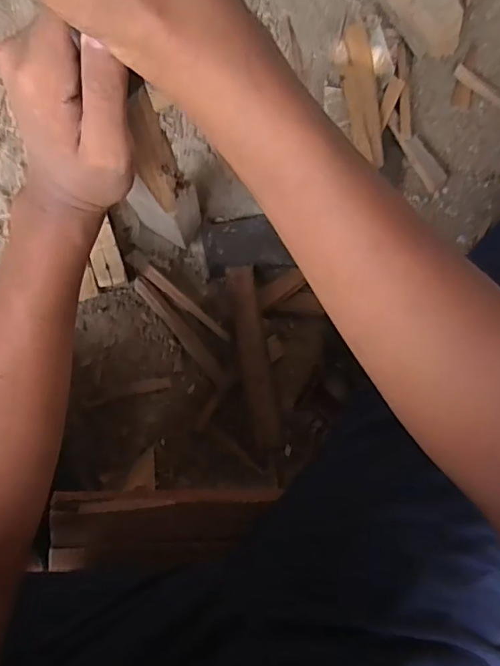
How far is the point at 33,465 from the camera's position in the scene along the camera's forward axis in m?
0.284

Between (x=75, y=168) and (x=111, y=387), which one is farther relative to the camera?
(x=111, y=387)

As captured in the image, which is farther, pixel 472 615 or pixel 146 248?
pixel 146 248

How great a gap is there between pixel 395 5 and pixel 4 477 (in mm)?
619

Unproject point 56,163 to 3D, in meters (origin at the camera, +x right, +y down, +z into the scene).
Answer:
(-0.097, -0.084, 0.261)

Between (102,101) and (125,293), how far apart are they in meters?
0.356

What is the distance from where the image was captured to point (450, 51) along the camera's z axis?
2.021ft

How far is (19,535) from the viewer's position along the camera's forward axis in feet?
0.917

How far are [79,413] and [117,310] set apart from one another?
0.405 ft

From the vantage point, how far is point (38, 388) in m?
0.283

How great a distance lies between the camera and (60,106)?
23.9cm

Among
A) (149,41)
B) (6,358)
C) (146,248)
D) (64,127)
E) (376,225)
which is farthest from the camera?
(146,248)

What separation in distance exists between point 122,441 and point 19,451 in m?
0.292

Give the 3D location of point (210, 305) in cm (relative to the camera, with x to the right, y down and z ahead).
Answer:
(-4.6, -3.0, 58.5)

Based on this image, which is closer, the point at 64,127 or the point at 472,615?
the point at 64,127

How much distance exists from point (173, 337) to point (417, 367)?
1.325 feet

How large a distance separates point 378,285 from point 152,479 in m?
0.435

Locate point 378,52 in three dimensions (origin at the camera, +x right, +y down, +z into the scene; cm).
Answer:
(14.8, -31.9, 60.4)

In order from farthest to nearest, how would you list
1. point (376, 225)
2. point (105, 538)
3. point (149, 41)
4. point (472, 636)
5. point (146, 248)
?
point (146, 248) → point (105, 538) → point (472, 636) → point (376, 225) → point (149, 41)

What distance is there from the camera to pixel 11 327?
275 millimetres

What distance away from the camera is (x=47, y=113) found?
0.787 feet

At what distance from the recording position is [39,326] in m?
0.281

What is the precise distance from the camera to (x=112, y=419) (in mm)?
565
